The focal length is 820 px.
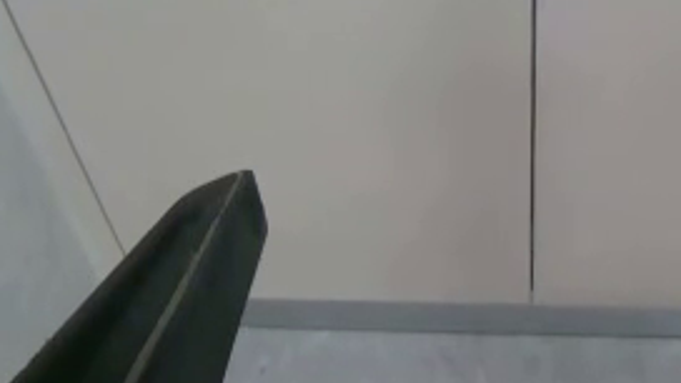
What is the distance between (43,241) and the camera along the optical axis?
78.2 cm

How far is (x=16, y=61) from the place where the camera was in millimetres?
704

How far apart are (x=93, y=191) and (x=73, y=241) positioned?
0.216 feet

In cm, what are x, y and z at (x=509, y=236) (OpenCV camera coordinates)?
(15.8, 4.2, 75.4)

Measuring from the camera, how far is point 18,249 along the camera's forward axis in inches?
29.57

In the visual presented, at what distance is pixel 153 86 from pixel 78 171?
5.19 inches

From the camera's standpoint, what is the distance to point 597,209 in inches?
28.06

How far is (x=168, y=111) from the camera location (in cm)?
71.6

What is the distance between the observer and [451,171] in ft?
2.330

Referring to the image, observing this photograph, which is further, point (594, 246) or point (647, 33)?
point (594, 246)

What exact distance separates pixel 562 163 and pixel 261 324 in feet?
1.491

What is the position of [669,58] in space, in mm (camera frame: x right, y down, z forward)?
(249, -102, 594)

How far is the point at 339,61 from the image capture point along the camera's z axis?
653mm

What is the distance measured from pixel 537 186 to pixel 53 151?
417mm

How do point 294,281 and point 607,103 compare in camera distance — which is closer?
point 607,103

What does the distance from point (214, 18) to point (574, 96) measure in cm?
28.0

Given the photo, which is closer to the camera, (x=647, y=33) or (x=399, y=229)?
(x=647, y=33)

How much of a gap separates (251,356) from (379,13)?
1.644 feet

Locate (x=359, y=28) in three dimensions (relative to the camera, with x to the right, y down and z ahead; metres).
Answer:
(0.016, -0.121, 0.628)

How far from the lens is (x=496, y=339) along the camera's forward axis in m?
0.933

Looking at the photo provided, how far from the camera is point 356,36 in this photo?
0.634 m
